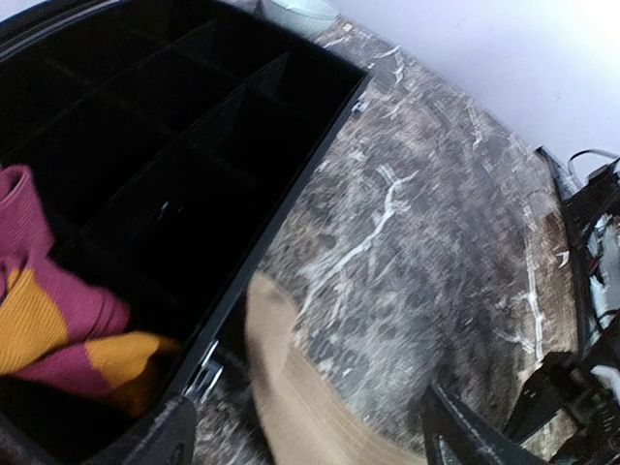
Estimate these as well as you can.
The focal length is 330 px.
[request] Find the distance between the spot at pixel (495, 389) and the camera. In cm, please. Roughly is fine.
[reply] Close to 24 centimeters.
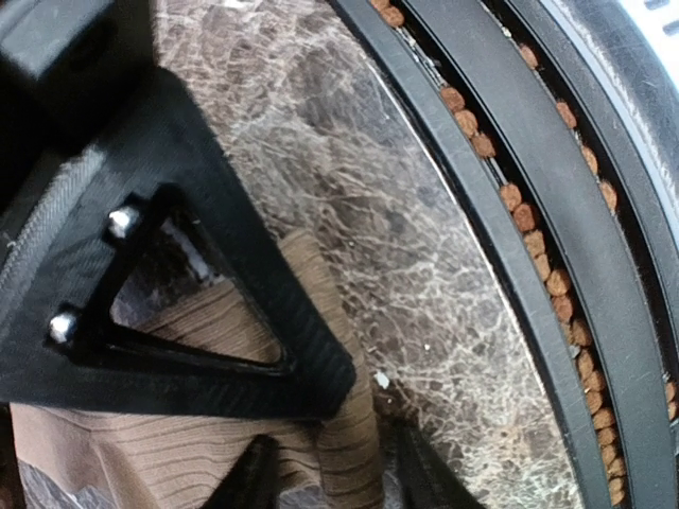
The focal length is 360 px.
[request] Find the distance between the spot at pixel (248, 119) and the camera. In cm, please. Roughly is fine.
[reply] Close to 10 centimeters.
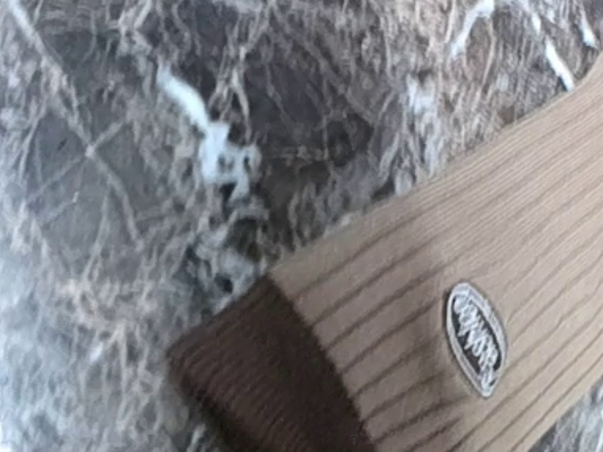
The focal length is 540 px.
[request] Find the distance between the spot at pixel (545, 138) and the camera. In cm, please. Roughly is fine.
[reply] Close to 14 centimeters.
